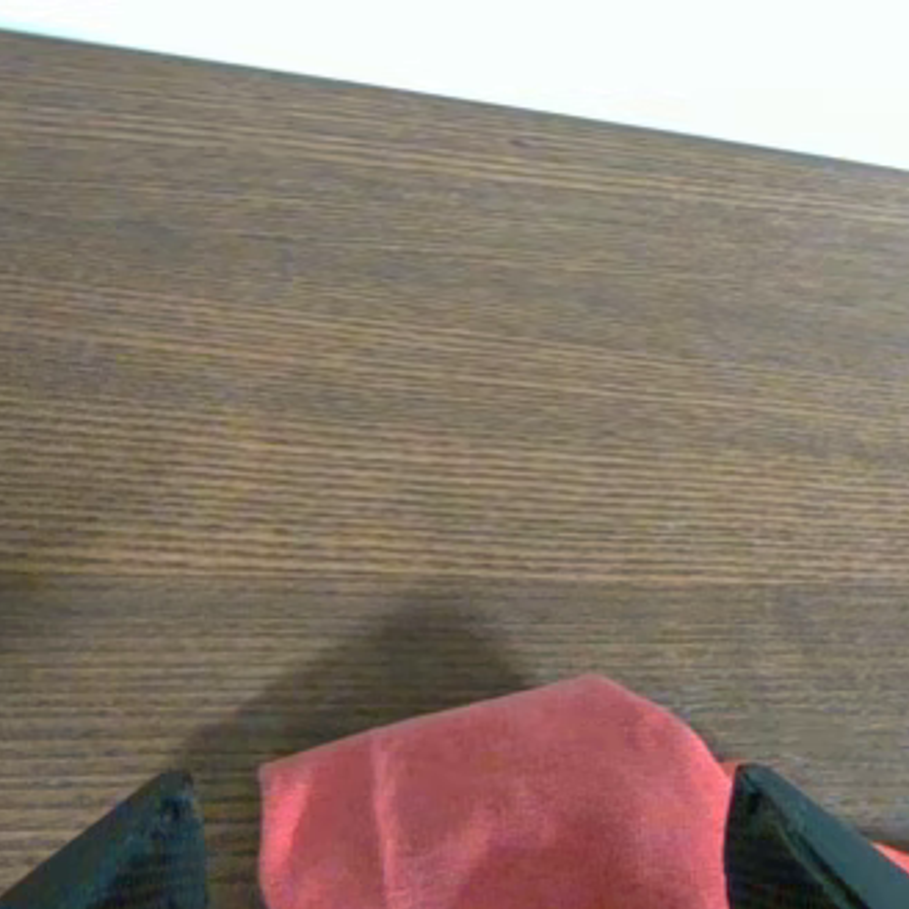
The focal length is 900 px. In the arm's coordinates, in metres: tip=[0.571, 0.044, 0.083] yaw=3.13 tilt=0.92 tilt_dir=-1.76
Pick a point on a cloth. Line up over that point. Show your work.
Cloth: at (490, 838)
Spot straight below the gripper: (378, 855)
Offset right in the image ≈ 0.019 m
Offset up in the image ≈ 0.003 m
Image right, in the arm's axes = (cos(yaw), sin(yaw)) = (cos(3.13), sin(3.13)) = (-1.000, 0.012)
Image up, in the arm's axes = (-sin(yaw), cos(yaw)) = (-0.012, -1.000)
Move = offset right * image right + offset up * image up = 0.019 * (-1.000, 0.012) + 0.003 * (-0.012, -1.000) = (-0.019, -0.003) m
New position = tip + move = (0.571, 0.044) + (-0.019, -0.003) = (0.552, 0.041) m
Length of the move = sqrt((-0.019)^2 + (-0.003)^2) = 0.019 m
Lined up already (within 0.02 m)? 0.019 < 0.02, so yes
